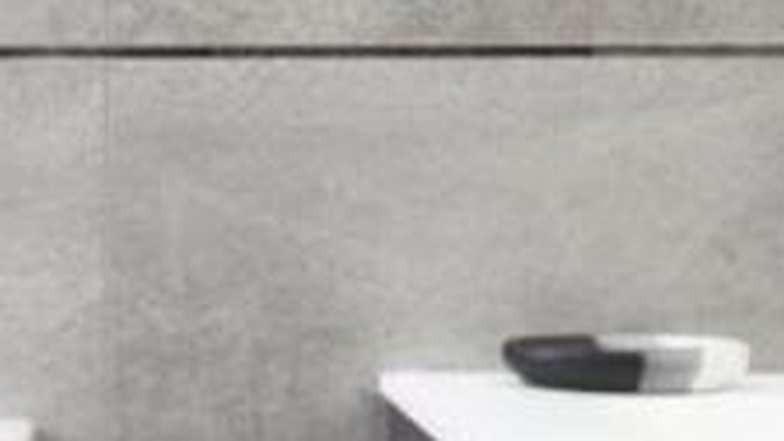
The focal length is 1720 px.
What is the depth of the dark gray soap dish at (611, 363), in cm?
99.3
